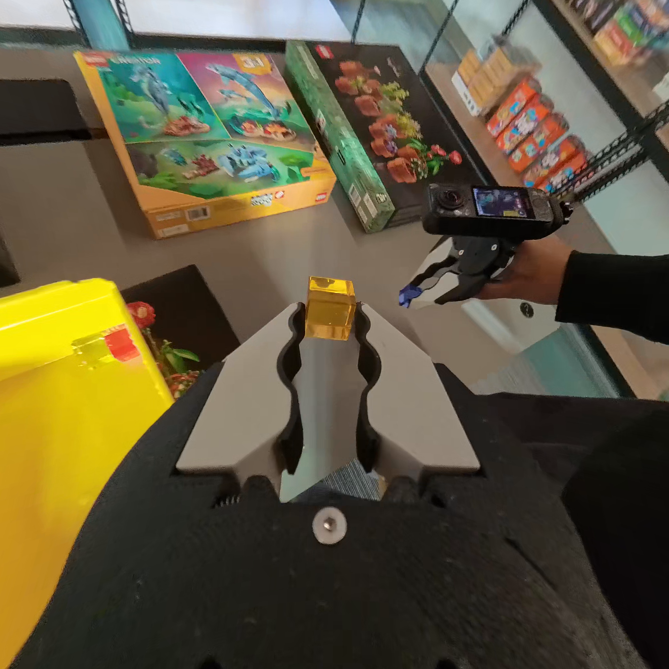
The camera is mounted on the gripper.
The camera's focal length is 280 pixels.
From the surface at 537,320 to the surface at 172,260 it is 0.671 m.
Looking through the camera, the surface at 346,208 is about 0.516 m away.
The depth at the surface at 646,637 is 0.151 m.
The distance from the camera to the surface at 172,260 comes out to 0.396 m.
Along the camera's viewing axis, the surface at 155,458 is 0.065 m out.
